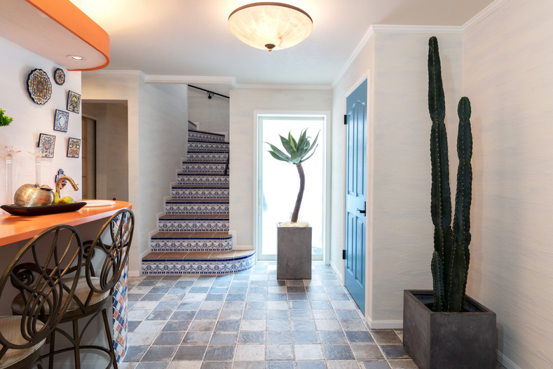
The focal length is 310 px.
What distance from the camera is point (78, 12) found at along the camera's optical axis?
65.1 inches

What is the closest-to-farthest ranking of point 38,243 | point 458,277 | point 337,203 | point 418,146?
point 38,243
point 458,277
point 418,146
point 337,203

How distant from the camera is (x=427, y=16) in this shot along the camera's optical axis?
230 cm

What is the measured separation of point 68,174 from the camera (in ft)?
7.47

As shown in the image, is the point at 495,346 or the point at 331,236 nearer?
the point at 495,346

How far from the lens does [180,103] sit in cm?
525

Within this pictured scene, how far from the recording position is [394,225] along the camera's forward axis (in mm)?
2573

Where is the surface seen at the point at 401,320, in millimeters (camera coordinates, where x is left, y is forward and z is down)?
(-967, 2633, 1063)

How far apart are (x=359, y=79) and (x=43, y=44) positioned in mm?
2430

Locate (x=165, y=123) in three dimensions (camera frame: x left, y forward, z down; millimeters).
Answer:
(1647, 4492, -912)

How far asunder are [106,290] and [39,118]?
52.0 inches

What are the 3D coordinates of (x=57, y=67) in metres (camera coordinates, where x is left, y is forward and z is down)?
(1.59, 2.11, -0.85)

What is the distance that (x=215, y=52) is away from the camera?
116 inches

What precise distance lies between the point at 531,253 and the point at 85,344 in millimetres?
2696

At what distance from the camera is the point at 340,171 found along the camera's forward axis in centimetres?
373

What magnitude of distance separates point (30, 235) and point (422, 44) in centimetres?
280

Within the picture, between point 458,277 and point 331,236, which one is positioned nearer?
point 458,277

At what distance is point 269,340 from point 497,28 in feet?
8.70

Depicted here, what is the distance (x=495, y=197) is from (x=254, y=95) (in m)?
2.89

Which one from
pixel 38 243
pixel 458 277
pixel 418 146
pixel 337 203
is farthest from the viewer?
pixel 337 203

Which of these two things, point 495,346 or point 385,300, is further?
point 385,300

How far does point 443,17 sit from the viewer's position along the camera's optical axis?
2.32 m

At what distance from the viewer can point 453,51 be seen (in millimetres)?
2523
